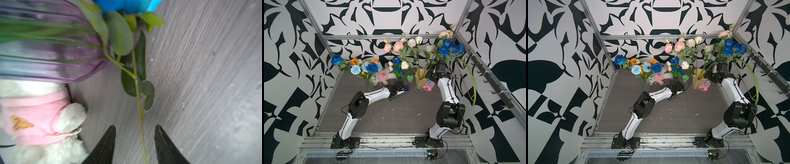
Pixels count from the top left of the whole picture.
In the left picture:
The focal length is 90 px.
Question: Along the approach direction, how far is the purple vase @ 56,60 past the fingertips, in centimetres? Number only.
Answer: 2.6

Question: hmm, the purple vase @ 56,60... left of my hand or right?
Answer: left

